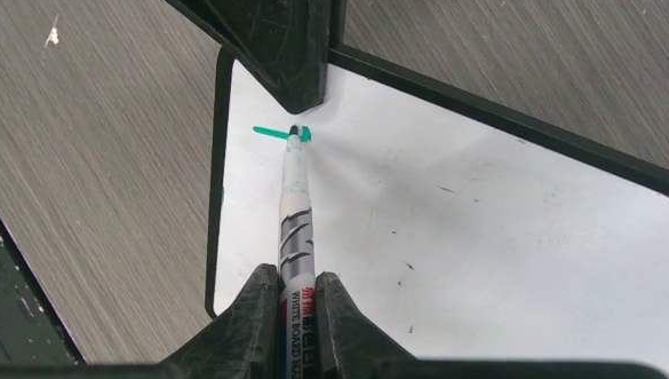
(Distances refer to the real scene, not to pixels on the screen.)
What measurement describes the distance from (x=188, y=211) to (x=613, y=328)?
0.823 ft

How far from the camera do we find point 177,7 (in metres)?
0.140

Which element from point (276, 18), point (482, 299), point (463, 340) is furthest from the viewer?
point (463, 340)

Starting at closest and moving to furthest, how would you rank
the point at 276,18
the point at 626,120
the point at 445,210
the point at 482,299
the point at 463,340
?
the point at 276,18 → the point at 445,210 → the point at 482,299 → the point at 463,340 → the point at 626,120

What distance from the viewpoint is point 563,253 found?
0.180m

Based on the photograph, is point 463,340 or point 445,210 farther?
point 463,340

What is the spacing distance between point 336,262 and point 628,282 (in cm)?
11.4

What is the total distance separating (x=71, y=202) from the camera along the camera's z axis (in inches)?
13.01

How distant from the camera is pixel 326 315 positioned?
4.08 inches

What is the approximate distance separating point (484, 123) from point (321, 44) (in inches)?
2.13

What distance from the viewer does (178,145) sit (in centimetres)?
33.1

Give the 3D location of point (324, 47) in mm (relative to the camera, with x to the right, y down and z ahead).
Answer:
(-3, -41, 146)

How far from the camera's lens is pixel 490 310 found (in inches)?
8.36

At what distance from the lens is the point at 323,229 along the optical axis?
0.694 feet

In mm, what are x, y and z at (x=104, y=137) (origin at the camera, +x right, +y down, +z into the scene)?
(-157, -35, 332)

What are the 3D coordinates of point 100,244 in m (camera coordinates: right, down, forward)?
(-0.161, 0.038, 0.329)

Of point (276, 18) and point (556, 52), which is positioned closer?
point (276, 18)

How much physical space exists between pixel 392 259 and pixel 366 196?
0.035 metres

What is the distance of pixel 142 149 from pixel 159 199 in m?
0.036

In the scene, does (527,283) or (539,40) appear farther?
(539,40)

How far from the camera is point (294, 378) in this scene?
0.344 ft

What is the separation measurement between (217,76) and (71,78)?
21.4 cm

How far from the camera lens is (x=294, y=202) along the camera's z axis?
0.146m
